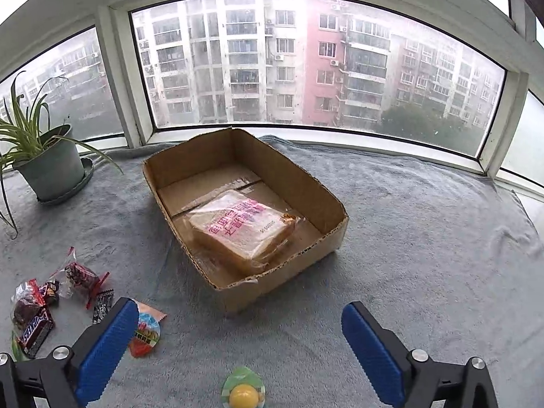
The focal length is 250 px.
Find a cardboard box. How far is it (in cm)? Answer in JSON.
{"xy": [187, 174], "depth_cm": 39.7}
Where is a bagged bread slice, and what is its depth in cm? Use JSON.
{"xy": [235, 227], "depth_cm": 25.9}
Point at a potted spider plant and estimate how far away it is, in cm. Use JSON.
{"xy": [47, 158], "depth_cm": 32.9}
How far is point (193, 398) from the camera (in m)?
0.19
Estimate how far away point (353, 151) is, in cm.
43.5
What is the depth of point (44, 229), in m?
0.35
